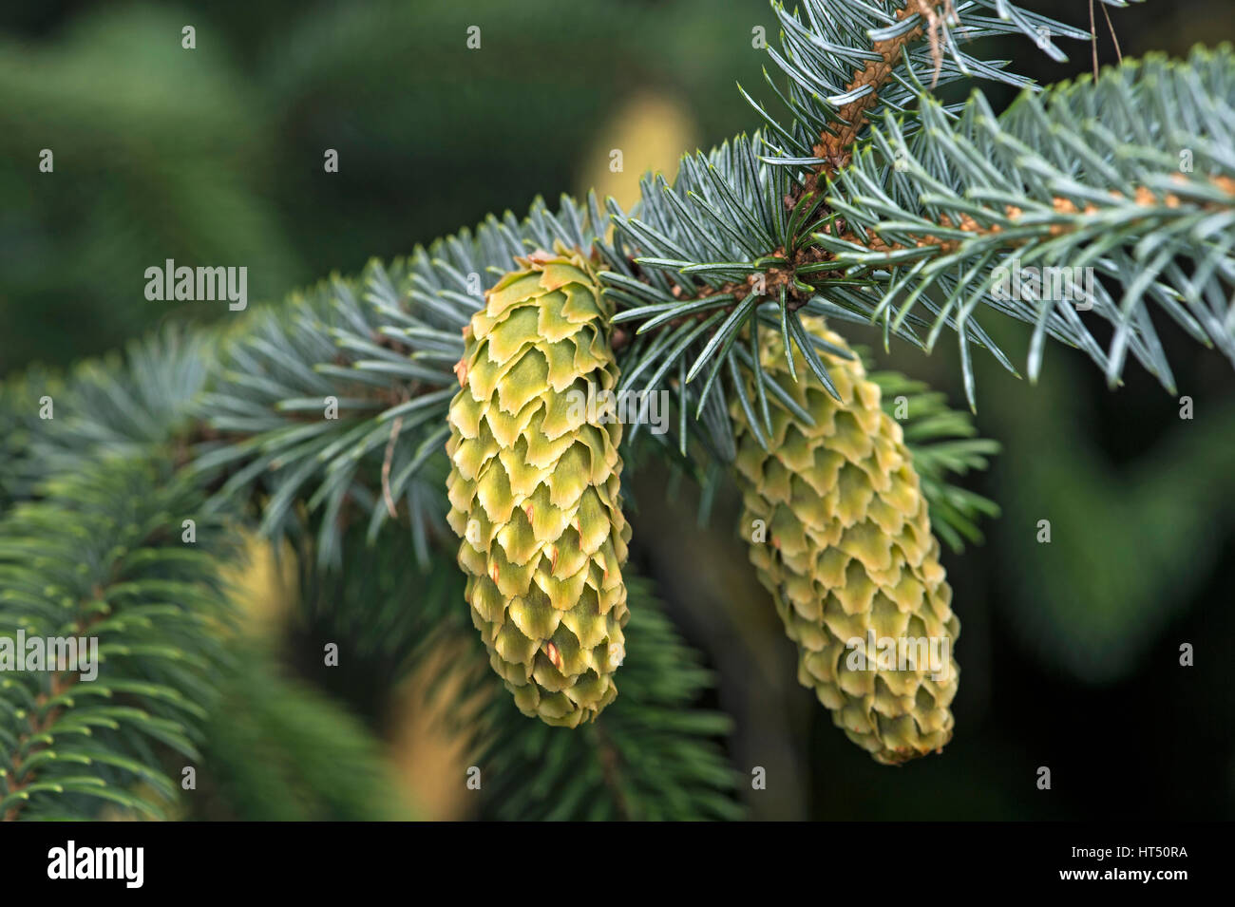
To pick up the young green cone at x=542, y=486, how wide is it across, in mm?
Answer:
25 mm
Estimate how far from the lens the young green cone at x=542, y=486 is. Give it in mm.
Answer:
209 mm
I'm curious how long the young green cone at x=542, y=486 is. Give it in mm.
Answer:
69 mm
